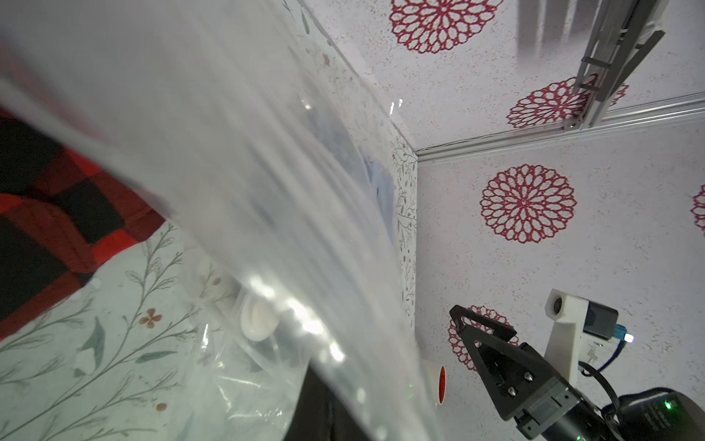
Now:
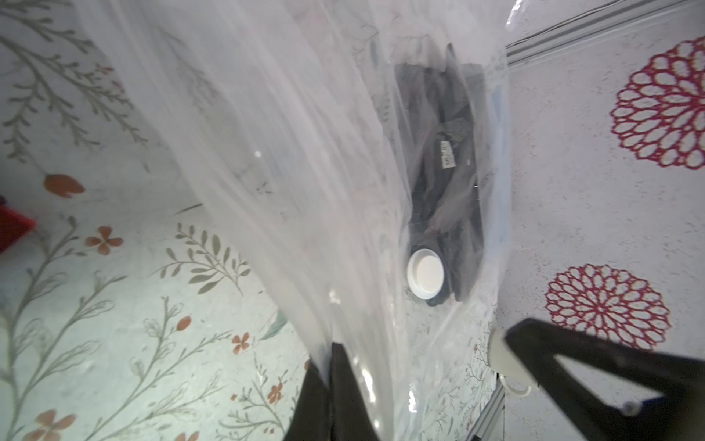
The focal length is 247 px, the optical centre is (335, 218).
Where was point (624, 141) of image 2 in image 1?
[487, 221]
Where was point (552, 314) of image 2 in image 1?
[453, 346]
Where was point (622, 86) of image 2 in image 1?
[484, 187]
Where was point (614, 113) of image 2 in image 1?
[481, 202]
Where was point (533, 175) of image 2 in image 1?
[438, 238]
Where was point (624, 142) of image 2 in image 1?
[487, 222]
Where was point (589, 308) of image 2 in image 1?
hidden
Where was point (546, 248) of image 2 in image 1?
[448, 293]
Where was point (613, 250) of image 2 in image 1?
[486, 294]
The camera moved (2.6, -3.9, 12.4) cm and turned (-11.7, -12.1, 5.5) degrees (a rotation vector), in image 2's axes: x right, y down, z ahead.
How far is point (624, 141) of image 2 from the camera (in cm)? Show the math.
Match in image 1: (487, 221)
Lens distortion: small
With the camera's turn undone = (487, 221) rotated by (11.7, 12.1, -5.5) degrees = (574, 145)
Parallax in x = 574 − 624 = -50 px
Pixels from centre = 574 − 335 = 239 px
Depth = (focal length × move right − pixels from centre × move ahead) / parallax = (247 × 2.6 − 239 × 12.4) / (-50) = (642.2 − 2963.6) / (-50) = -2321.4 / (-50) = 46.4 cm
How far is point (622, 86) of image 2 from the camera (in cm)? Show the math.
Match in image 1: (484, 187)
Lens distortion: small, but non-square pixels can throw off triangulation
Depth ≈ 46.9 cm
